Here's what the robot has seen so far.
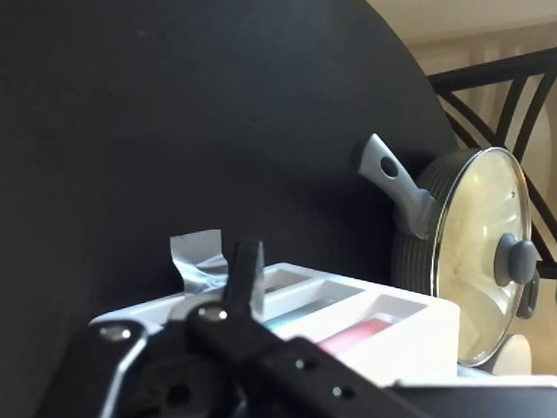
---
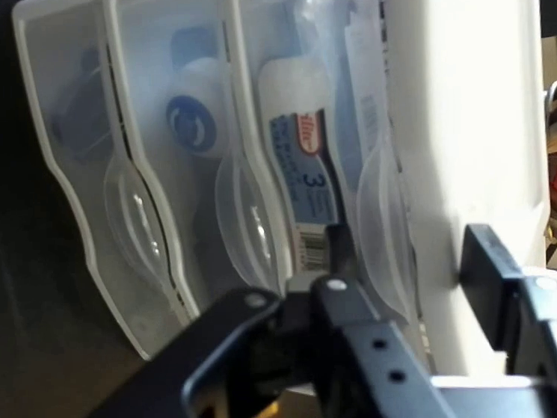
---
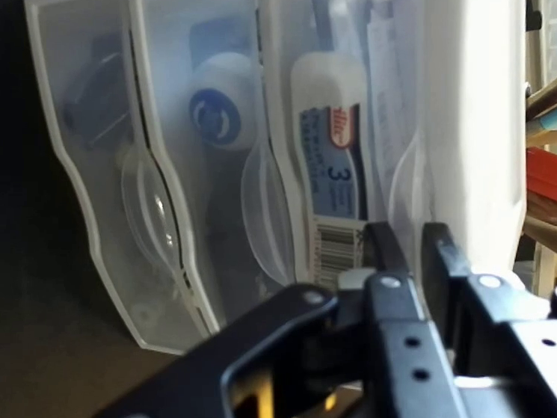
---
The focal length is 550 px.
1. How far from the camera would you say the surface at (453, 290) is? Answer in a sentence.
The camera is separated from the surface at (453, 290) by 5.4 inches.
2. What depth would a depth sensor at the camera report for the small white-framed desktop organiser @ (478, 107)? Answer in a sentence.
Measured from the camera, the small white-framed desktop organiser @ (478, 107) is 6.6 inches away.
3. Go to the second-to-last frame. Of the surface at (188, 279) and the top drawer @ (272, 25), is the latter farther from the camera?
No.
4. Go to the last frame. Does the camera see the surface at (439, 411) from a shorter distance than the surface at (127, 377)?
Yes.
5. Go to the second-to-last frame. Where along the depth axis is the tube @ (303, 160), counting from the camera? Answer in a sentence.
In camera coordinates, the tube @ (303, 160) has a depth of 6.7 inches.
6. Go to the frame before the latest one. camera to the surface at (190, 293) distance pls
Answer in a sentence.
The distance between the camera and the surface at (190, 293) comes out to 8.7 inches.
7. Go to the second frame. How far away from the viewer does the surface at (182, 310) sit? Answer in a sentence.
The camera sees the surface at (182, 310) at a depth of 8.9 inches.
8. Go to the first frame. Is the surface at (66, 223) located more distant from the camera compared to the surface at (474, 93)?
No.
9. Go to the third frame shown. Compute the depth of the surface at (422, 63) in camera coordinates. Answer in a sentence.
Looking through the camera, the surface at (422, 63) is about 6.2 inches away.
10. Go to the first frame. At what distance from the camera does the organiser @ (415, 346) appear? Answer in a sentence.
The organiser @ (415, 346) has a depth from the camera of 13.6 inches.
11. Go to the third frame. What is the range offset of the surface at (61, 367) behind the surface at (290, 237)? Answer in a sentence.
The distance from the camera to the surface at (61, 367) minus the distance to the surface at (290, 237) comes out to 2.1 inches.
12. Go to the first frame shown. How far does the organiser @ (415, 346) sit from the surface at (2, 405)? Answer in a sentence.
The 3D distance between the surface at (2, 405) and the organiser @ (415, 346) comes to 10.0 inches.
